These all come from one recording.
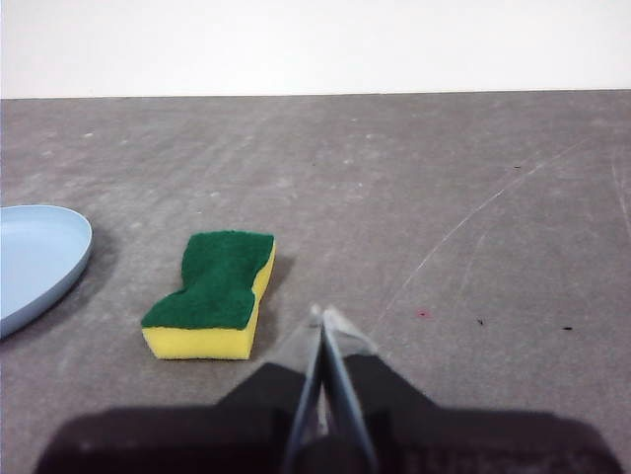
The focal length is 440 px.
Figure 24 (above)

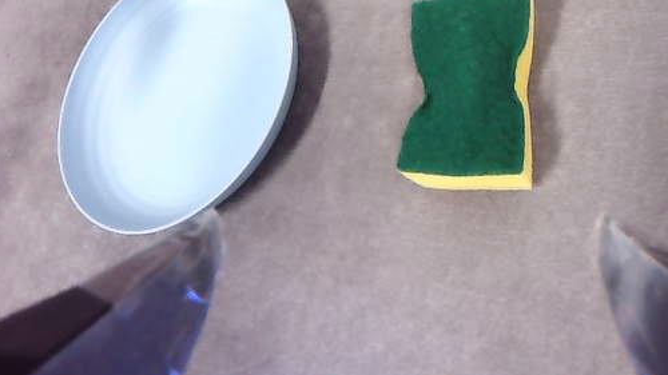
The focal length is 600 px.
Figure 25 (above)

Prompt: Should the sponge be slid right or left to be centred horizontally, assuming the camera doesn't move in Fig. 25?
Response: left

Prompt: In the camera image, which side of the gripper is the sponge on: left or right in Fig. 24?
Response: left

